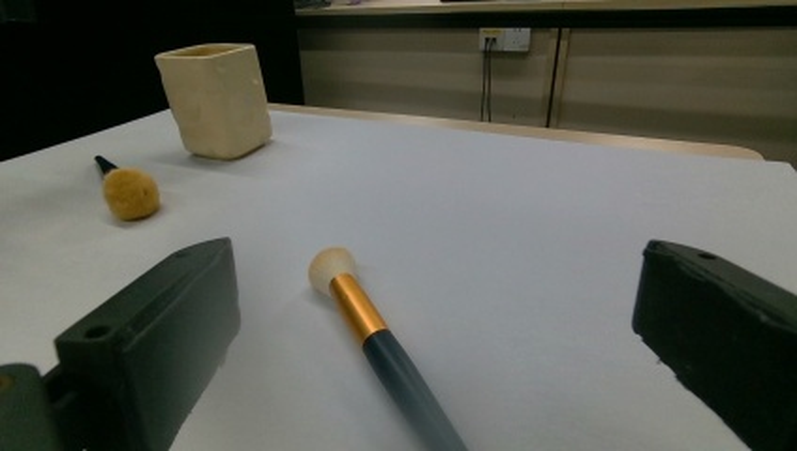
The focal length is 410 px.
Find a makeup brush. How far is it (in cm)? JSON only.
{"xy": [130, 192], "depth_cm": 32.8}
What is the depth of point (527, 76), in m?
1.446
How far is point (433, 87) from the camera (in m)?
1.594
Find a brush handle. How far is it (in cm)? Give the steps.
Pixel: (388, 359)
Edge pixels: (399, 405), (427, 386)
Apparent span = sqrt((427 - 399)^2 + (405 - 386)^2) = 34 px
True span: about 1.4 cm
Distance = focal length * true span / apparent span = 410 * 1.4 / 34 = 16.9 cm
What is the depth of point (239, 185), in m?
0.389
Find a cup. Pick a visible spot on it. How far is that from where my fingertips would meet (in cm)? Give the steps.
Where the fingertips would meet: at (429, 249), depth: about 11.2 cm
Cup: at (211, 76), depth: about 39.5 cm
Ahead = object depth - fingertip depth = 39.5 - 11.2 = 28.3 cm
Right of the fingertips: about -19.0 cm
Down from the fingertips: about -15.2 cm
Distance = sqrt(ahead^2 + right^2 + down^2) = sqrt(28.3^2 + (-19.0)^2 + (-15.2)^2) = 37.3 cm
